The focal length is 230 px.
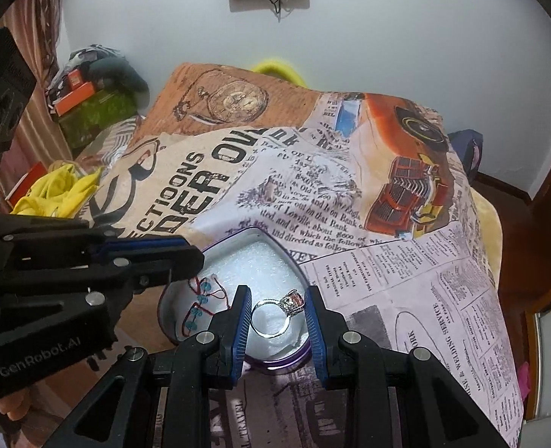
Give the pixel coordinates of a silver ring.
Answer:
(271, 321)

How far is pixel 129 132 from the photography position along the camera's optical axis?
0.793m

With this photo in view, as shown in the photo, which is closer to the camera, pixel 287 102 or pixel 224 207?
pixel 224 207

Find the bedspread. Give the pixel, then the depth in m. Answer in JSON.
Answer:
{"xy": [415, 289], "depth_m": 0.155}

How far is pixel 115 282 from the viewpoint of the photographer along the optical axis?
0.230 feet

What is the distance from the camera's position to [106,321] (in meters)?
0.055

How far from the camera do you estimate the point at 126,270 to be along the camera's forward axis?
7.9 centimetres

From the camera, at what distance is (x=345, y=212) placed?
0.225 meters

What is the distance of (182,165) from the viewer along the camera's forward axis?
0.261 metres

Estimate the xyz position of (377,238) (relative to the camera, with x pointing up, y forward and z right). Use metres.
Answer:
(-0.013, 0.206, 0.096)

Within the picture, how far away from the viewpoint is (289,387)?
4.67 inches

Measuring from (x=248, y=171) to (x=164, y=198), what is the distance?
98 millimetres

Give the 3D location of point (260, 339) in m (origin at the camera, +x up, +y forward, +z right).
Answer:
(-0.068, 0.127, -0.009)

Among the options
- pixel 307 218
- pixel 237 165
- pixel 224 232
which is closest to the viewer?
pixel 224 232

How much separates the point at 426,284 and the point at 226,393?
16.9cm

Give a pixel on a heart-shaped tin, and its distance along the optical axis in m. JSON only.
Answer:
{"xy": [221, 247], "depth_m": 0.169}

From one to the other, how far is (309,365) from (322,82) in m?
1.310

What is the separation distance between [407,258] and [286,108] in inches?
15.78

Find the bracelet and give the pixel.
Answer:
(199,307)

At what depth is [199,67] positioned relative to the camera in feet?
1.626

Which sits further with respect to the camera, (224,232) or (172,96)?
(172,96)
